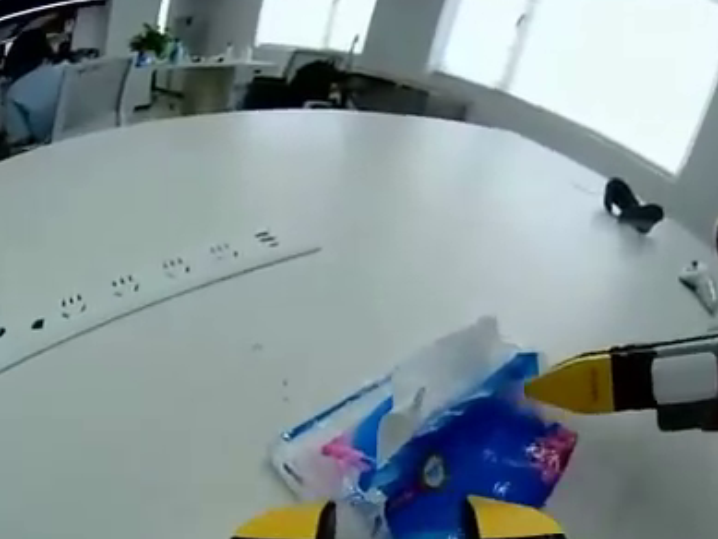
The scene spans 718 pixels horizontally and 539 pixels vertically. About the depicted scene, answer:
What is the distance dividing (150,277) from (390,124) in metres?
0.797

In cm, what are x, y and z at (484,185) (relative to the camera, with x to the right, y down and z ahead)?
(20.8, -14.7, 62.9)

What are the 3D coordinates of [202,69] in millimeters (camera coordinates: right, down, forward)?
(-1340, -1767, 2862)

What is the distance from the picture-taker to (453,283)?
12.88 inches

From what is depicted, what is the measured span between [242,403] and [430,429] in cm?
9.8

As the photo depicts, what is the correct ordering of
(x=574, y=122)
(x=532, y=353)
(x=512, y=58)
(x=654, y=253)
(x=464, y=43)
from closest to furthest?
(x=532, y=353), (x=654, y=253), (x=574, y=122), (x=512, y=58), (x=464, y=43)

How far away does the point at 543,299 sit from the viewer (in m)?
0.339

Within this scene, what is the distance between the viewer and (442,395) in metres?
0.165

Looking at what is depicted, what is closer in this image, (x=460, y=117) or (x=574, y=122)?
(x=574, y=122)

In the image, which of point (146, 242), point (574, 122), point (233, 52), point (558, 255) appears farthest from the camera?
point (233, 52)

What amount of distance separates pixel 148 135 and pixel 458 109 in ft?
7.158

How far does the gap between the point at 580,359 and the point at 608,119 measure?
2.278 metres

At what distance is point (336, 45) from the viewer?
10.063 feet

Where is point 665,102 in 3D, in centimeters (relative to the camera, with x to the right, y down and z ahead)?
(161.3, -101.8, 151.3)

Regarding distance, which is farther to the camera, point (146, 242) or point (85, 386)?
point (146, 242)

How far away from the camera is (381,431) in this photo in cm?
13.0

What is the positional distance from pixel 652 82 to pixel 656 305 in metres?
1.996

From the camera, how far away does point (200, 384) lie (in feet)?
0.625

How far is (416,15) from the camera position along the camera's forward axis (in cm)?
238.5

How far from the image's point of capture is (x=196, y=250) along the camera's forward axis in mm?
300

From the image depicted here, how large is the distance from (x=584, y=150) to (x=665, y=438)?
217.6 cm

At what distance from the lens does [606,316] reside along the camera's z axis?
1.125ft

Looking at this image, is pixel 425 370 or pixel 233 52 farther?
pixel 233 52
